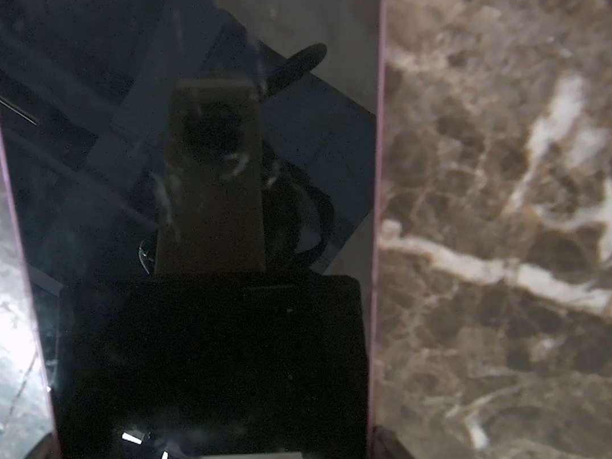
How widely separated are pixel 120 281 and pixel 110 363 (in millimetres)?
19

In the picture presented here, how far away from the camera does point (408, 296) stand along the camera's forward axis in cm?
9.5

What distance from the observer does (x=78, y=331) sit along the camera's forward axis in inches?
3.01

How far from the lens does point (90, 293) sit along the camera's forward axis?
0.247 feet

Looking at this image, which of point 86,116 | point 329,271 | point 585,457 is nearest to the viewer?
point 86,116

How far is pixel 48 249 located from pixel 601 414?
140 mm

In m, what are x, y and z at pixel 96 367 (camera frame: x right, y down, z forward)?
(-0.048, 0.030, 0.079)

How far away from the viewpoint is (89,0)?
6.3 cm

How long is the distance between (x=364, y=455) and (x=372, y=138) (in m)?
0.072

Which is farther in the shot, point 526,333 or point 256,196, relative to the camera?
point 526,333

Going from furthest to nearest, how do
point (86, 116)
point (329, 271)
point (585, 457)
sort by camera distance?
1. point (585, 457)
2. point (329, 271)
3. point (86, 116)

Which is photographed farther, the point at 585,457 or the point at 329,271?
the point at 585,457

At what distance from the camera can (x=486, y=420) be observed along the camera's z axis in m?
0.109

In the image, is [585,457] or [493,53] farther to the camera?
[585,457]

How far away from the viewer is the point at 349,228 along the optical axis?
0.087m

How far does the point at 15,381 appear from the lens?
78 millimetres

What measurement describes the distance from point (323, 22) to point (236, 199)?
0.116ft

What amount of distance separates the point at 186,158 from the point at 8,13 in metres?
0.041

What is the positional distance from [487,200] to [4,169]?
4.01 inches

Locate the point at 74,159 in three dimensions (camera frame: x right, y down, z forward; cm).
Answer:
(-4.6, -1.3, 6.8)

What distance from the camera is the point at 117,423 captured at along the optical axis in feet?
0.270

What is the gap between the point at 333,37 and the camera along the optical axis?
7.6 centimetres

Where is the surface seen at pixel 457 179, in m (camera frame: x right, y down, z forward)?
(0.030, -0.010, 0.090)
